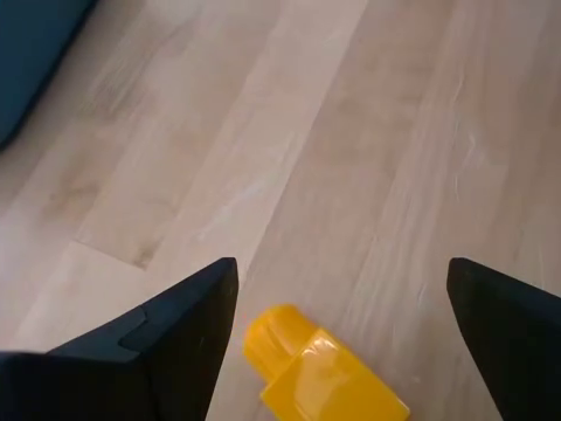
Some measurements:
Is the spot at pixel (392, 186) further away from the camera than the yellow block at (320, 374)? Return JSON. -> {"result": true}
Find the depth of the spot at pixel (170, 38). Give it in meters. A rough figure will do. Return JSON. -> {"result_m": 0.24}
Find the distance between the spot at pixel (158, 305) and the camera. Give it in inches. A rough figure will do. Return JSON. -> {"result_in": 3}
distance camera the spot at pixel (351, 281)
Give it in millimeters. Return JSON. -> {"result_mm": 160}
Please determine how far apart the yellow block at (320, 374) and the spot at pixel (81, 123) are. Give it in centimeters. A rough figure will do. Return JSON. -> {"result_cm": 19}
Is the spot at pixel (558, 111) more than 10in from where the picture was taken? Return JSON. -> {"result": false}
